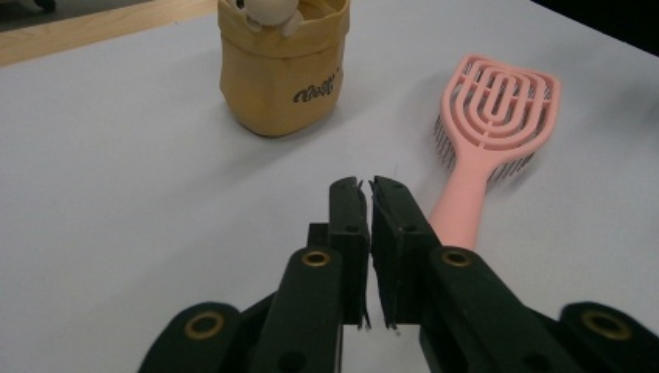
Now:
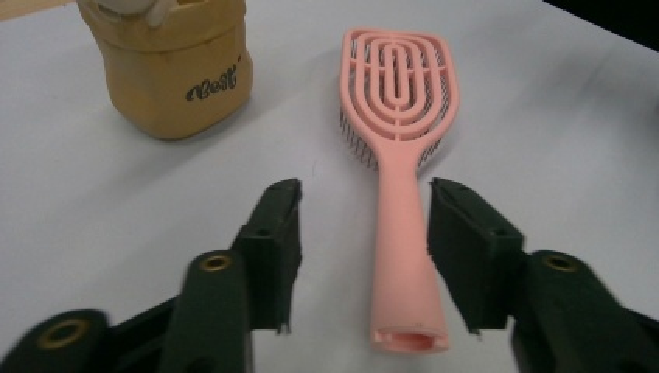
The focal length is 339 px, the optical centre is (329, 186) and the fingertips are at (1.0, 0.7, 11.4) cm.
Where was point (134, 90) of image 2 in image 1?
[251, 91]
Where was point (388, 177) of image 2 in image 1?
[462, 176]
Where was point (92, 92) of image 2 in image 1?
[202, 93]
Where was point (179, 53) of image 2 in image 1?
[297, 60]
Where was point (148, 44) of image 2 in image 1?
[276, 51]
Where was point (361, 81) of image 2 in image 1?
[464, 94]
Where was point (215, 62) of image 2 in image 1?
[321, 71]
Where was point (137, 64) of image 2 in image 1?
[262, 68]
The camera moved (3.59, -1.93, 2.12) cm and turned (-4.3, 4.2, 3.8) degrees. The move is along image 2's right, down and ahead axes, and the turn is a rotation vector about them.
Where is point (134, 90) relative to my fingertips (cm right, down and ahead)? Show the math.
Match in image 1: (251, 91)
Lens distortion: small
With the camera's turn undone = (251, 91) rotated by (4.3, -4.2, -3.8) degrees = (215, 67)
Disparity in x = 215 − 134 = 81 px
Pixels from centre = 215 − 329 = -114 px
Depth = (focal length × move right − pixels from centre × move ahead) ÷ disparity = (339 × 3.59 − (-114) × 2.12) ÷ 81 = (1217.01 − (-241.68)) ÷ 81 = 1458.69 ÷ 81 = 18.0 cm
Right of the camera = (x − centre x) × depth ÷ focal length = (134 − 329) × 18.0 ÷ 339 = -10.4 cm
Down from the camera = (y − centre y) × depth ÷ focal length = (90 − 186) × 18.0 ÷ 339 = -5.1 cm
From the fingertips = (right, down, depth) − fingertips = (-10.4, -5.1, 18.0) − (1.0, 0.7, 11.4) = (-11.4, -5.8, 6.6) cm
Would the fingertips close on that exact spot? no
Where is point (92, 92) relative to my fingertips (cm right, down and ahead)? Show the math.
Match in image 1: (202, 93)
Lens distortion: small
With the camera's turn undone = (202, 93) rotated by (4.3, -4.2, -3.8) degrees = (162, 72)
Disparity in x = 162 − 92 = 70 px
Pixels from centre = 162 − 329 = -167 px
Depth = (focal length × move right − pixels from centre × move ahead) ÷ disparity = (339 × 3.59 − (-167) × 2.12) ÷ 70 = (1217.01 − (-354.04)) ÷ 70 = 1571.05 ÷ 70 = 22.4 cm
Right of the camera ≈ -15.9 cm
Down from the camera ≈ -6.3 cm
From the fingertips = (right, down, depth) − fingertips = (-15.9, -6.3, 22.4) − (1.0, 0.7, 11.4) = (-16.9, -7.0, 11.0) cm
Would the fingertips close on that exact spot? no
